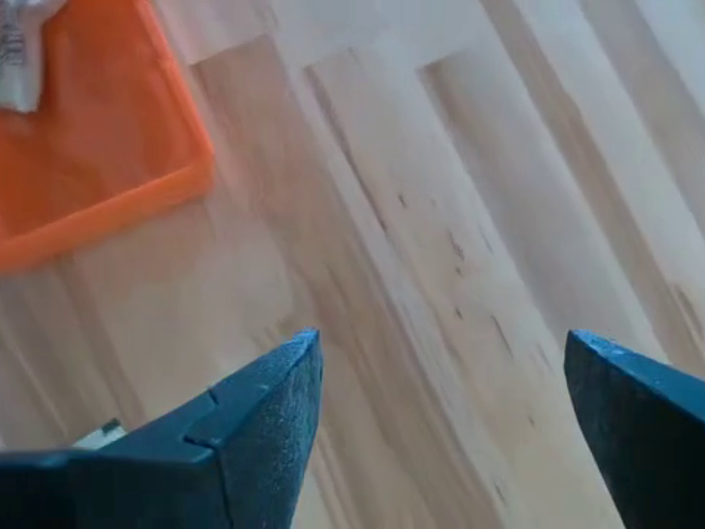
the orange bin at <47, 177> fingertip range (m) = 0.194
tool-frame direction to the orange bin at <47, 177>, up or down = up
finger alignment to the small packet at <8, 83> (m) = left by 0.169 and up by 0.058
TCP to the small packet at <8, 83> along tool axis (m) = 0.105
